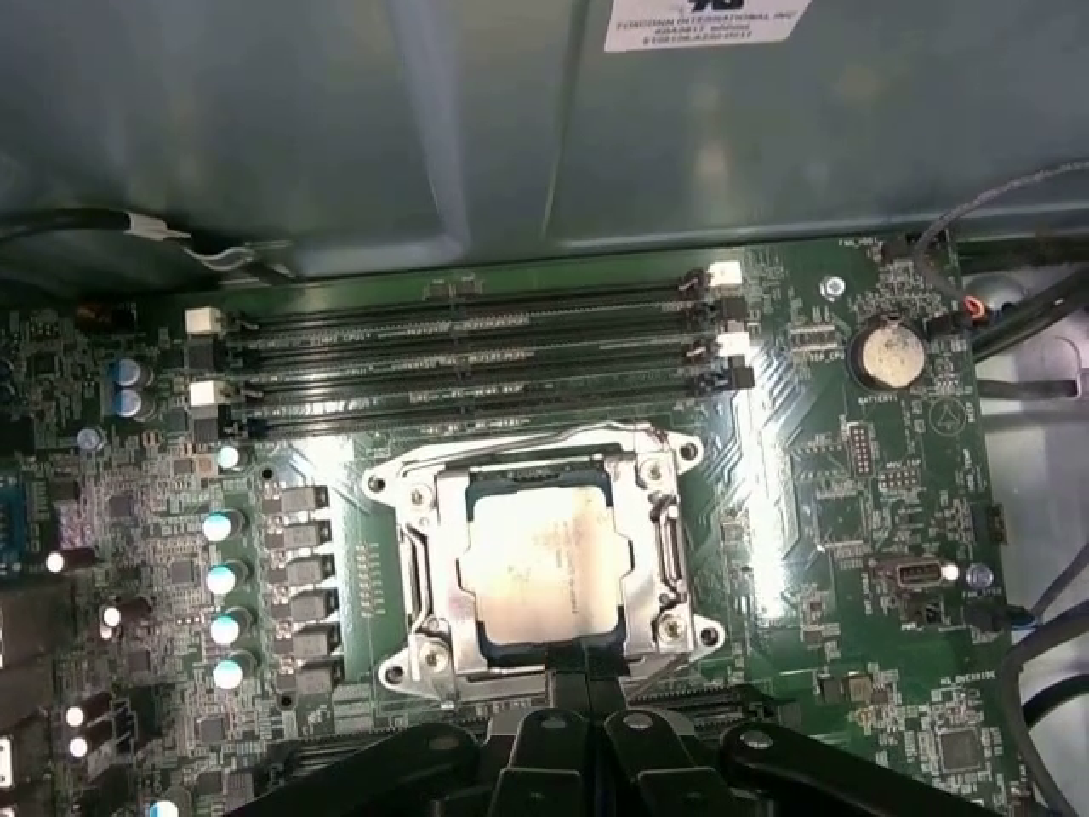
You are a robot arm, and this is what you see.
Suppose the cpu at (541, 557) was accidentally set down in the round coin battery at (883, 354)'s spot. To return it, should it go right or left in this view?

left

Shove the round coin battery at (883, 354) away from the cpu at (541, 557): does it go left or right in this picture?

right

